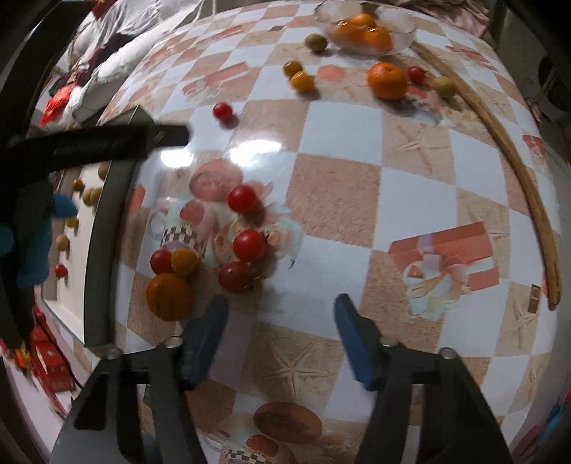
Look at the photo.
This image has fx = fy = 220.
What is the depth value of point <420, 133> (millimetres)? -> 140
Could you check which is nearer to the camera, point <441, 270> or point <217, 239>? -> point <441, 270>
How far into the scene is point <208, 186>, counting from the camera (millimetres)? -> 174
